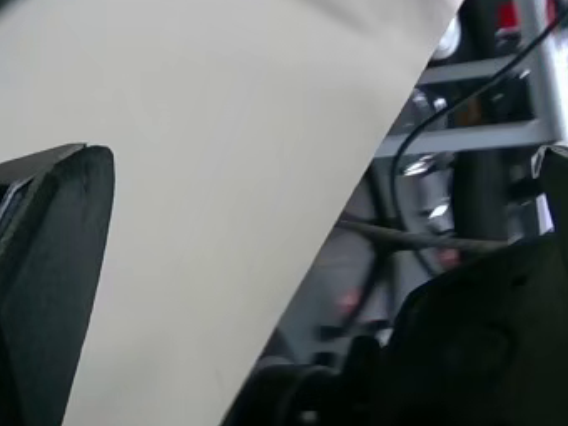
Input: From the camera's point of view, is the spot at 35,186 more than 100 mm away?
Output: No
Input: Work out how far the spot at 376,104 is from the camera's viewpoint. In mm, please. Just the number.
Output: 236
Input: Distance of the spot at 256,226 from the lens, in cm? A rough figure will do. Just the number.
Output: 16
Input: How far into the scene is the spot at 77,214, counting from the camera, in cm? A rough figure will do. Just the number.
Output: 9
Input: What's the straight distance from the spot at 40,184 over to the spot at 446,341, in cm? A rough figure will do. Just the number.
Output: 20
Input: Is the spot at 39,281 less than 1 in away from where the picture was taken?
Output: No
